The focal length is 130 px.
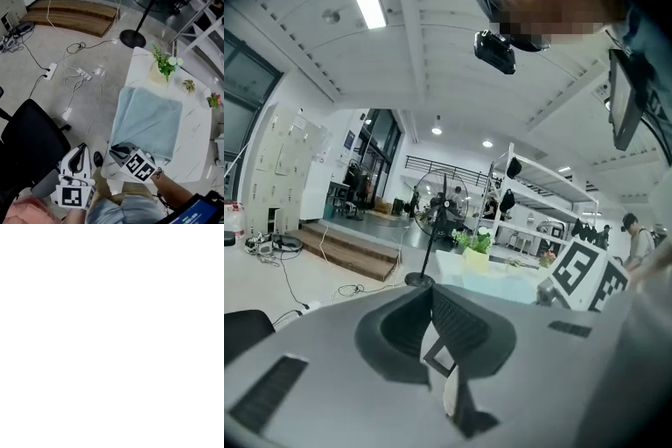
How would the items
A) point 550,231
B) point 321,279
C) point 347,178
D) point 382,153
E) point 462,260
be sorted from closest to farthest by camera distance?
1. point 462,260
2. point 321,279
3. point 550,231
4. point 347,178
5. point 382,153

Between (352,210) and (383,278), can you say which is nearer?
(383,278)

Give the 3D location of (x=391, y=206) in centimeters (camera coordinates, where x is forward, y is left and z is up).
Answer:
(557.7, 258.4, 81.8)

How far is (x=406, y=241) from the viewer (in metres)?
2.30

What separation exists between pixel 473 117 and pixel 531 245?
4.40 metres

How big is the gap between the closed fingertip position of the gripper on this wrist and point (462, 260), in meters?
0.49

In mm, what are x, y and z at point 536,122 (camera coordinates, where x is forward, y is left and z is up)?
(1645, -1500, 1624)

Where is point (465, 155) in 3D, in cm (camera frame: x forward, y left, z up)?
(711.6, -110.0, 388.5)

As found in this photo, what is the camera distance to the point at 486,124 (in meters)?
1.94

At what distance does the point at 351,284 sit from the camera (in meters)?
1.08

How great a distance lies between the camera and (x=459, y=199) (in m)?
1.58

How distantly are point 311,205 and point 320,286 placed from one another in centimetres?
161.0

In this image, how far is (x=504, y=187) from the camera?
4.764 ft

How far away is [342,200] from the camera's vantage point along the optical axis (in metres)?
2.80

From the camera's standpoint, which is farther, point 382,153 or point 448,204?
point 382,153

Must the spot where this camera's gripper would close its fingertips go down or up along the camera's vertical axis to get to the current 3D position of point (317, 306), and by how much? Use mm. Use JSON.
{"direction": "down", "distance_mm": 601}

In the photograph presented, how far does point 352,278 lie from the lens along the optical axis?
3.858 feet

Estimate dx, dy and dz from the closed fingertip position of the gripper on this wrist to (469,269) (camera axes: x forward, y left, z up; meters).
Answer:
(0.403, -0.098, -0.132)

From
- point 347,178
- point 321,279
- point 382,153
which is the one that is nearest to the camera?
point 321,279

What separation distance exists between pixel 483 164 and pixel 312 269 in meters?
8.21

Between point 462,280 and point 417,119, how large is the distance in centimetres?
711.3

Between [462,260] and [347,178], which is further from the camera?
[347,178]

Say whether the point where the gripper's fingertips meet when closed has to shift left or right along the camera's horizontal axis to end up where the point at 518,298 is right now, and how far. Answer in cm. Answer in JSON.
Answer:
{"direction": "right", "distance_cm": 23.2}

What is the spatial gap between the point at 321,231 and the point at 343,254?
72.8 centimetres

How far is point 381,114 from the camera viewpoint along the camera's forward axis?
365.5cm

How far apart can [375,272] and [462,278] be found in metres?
1.33

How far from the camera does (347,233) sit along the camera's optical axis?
6.047 ft
